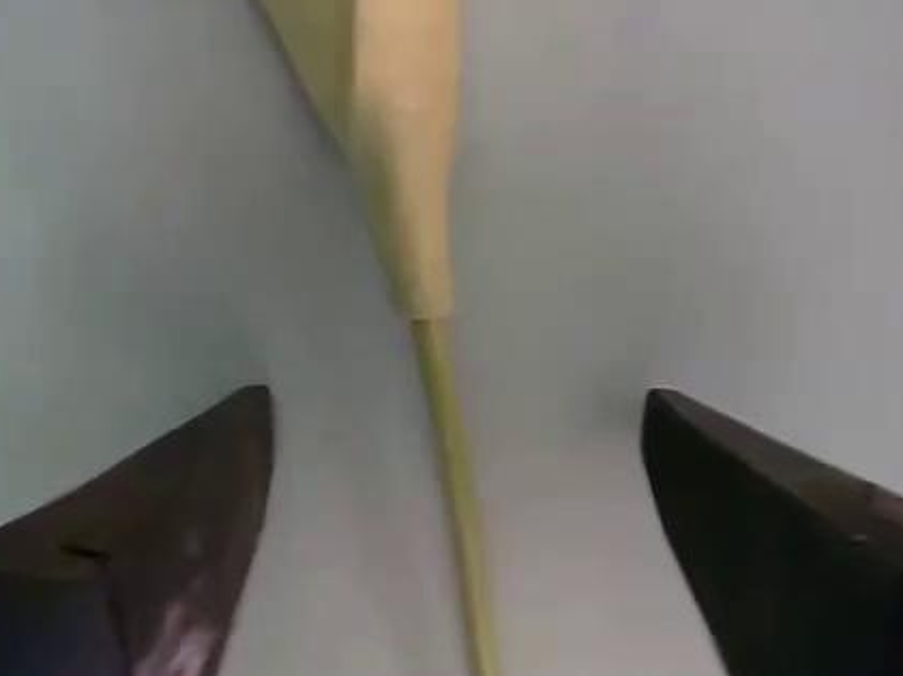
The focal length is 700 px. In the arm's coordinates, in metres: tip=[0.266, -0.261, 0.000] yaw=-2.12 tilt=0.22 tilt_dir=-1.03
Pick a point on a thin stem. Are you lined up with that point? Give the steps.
Thin stem: pixel (438, 408)
Spot straight below the gripper: (460, 414)
Offset right in the picture: about -0.003 m
Offset up in the picture: about 0.002 m
Picture right, in the arm's axes = (cos(yaw), sin(yaw)) = (cos(-2.12), sin(-2.12)) = (-0.522, -0.853)
Picture up, in the arm's axes = (-sin(yaw), cos(yaw)) = (0.853, -0.522)
Move = offset right * picture right + offset up * picture up = -0.003 * (-0.522, -0.853) + 0.002 * (0.853, -0.522) = (0.003, 0.002) m
Target = tip + move = (0.266, -0.261) + (0.003, 0.002) = (0.269, -0.259) m
Length of the move = sqrt(0.003^2 + 0.002^2) = 0.004 m
Lined up (within 0.02 m)? 0.004 < 0.02, so yes
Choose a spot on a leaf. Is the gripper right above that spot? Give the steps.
Leaf: pixel (397, 108)
Spot straight below the gripper: (460, 414)
Offset right in the picture: about -0.011 m
Offset up in the picture: about 0.047 m
Picture right, in the arm's axes = (cos(yaw), sin(yaw)) = (cos(-2.12), sin(-2.12)) = (-0.522, -0.853)
Picture up, in the arm's axes = (-sin(yaw), cos(yaw)) = (0.853, -0.522)
Move = offset right * picture right + offset up * picture up = -0.011 * (-0.522, -0.853) + 0.047 * (0.853, -0.522) = (0.046, -0.015) m
Target = tip + move = (0.266, -0.261) + (0.046, -0.015) = (0.312, -0.276) m
Length of the move = sqrt(0.046^2 + (-0.015)^2) = 0.048 m
Lined up (within 0.02 m)? 0.048 >= 0.02, so no
